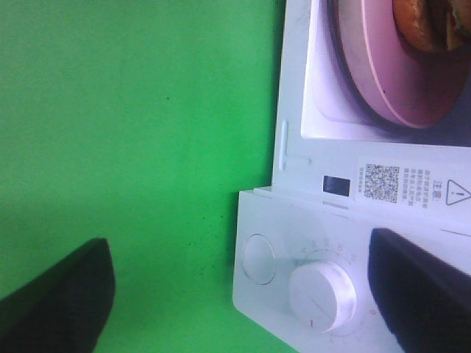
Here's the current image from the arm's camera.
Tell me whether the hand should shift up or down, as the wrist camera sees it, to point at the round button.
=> down
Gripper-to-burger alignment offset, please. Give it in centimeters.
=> right 16.7cm; up 6.8cm
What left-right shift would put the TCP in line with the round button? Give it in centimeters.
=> right 1.9cm
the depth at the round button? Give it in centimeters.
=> approximately 27.2cm
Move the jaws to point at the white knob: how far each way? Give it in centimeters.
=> right 4.9cm; down 6.9cm
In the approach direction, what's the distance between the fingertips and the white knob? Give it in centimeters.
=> approximately 6.4cm
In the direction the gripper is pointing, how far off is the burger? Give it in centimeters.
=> approximately 22.5cm
